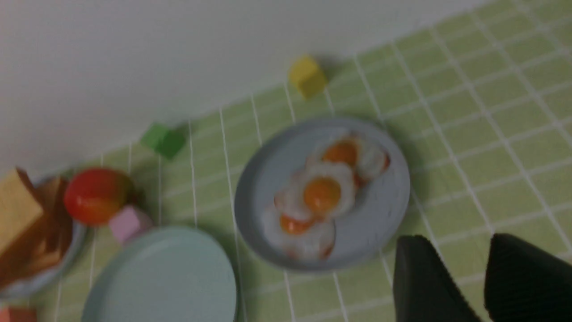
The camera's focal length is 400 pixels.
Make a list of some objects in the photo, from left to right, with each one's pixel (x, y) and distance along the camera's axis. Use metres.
1. bread slice: [23, 224]; 0.515 m
2. gray plate: [25, 288]; 0.540 m
3. red apple: [93, 197]; 0.505 m
4. pink cube: [130, 222]; 0.505 m
5. green cube: [165, 142]; 0.574 m
6. pale green plate: [169, 274]; 0.476 m
7. yellow cube: [305, 74]; 0.526 m
8. fried egg: [317, 243]; 0.421 m
9. fried egg: [321, 192]; 0.441 m
10. fried egg: [368, 160]; 0.451 m
11. gray plate: [381, 206]; 0.420 m

